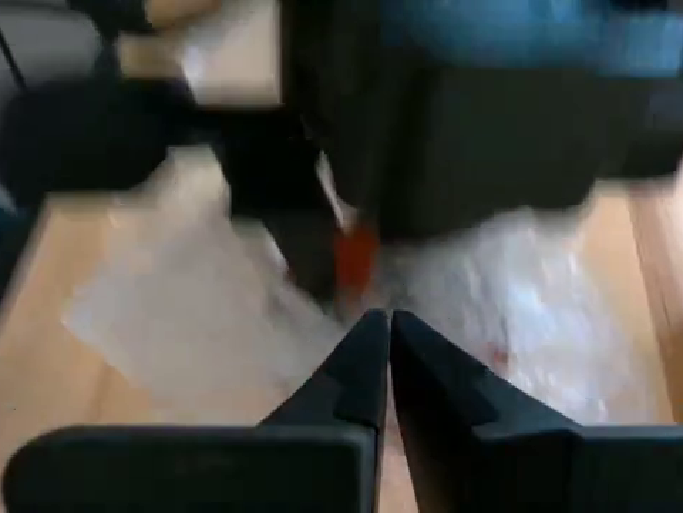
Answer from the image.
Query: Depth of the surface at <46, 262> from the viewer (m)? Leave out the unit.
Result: 0.261
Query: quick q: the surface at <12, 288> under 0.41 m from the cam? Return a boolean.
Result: True
